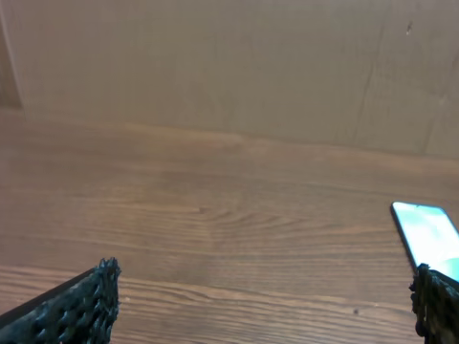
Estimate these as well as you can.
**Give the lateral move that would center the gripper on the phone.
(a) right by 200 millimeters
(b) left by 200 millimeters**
a

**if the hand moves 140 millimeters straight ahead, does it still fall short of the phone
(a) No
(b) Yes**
b

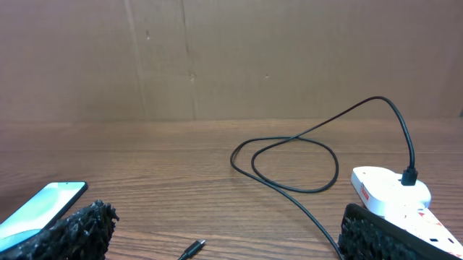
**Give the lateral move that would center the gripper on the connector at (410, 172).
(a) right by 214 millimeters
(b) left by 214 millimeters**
a

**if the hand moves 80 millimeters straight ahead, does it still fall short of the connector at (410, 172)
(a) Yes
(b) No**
a

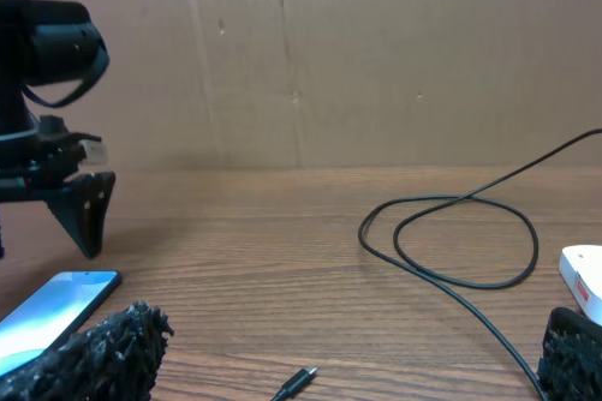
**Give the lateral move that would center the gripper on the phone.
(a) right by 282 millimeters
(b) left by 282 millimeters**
b

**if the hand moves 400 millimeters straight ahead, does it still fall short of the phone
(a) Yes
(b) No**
b

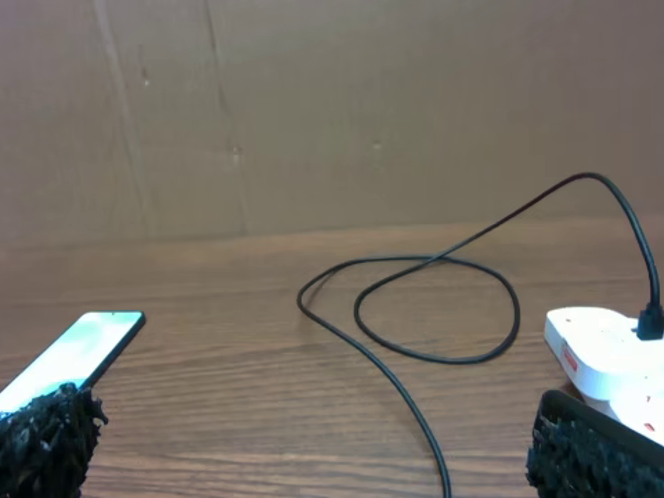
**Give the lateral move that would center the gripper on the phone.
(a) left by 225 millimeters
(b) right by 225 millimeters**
a

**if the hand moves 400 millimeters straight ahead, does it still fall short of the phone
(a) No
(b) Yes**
a

